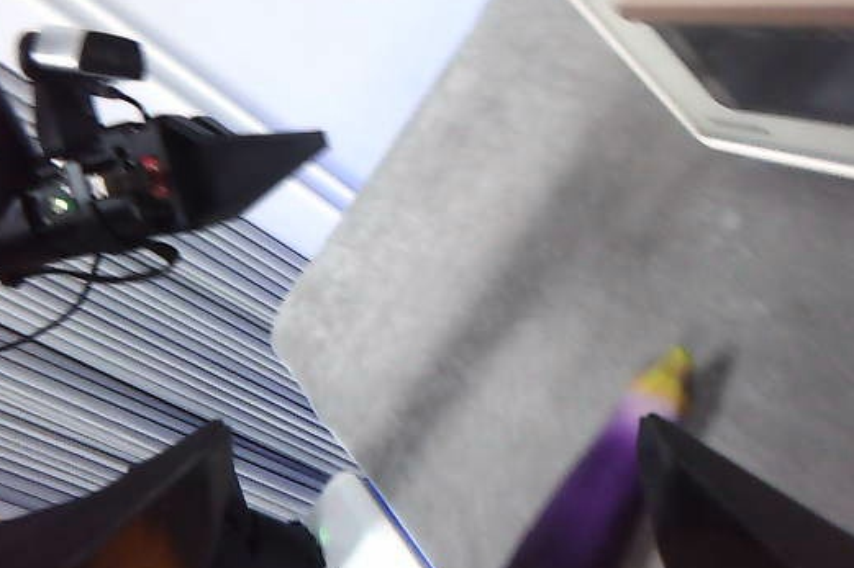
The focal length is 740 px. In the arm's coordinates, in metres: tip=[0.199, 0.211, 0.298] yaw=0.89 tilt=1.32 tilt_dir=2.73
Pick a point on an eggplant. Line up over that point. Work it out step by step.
Eggplant: pixel (595, 511)
Where the gripper would land: below the image
Offset right in the image ≈ -0.116 m
Offset up in the image ≈ 0.129 m
Image right, in the arm's axes = (cos(yaw), sin(yaw)) = (cos(0.89), sin(0.89)) = (0.629, 0.777)
Image up, in the arm's axes = (-sin(yaw), cos(yaw)) = (-0.777, 0.629)
Move = offset right · image right + offset up · image up = -0.116 · (0.629, 0.777) + 0.129 · (-0.777, 0.629) = (-0.173, -0.009) m
New position = tip + move = (0.199, 0.211) + (-0.173, -0.009) = (0.026, 0.202) m
Distance to move = √((-0.173)² + (-0.009)²) = 0.173 m
Already lined up (within 0.02 m)? 0.173 ≥ 0.02, so no
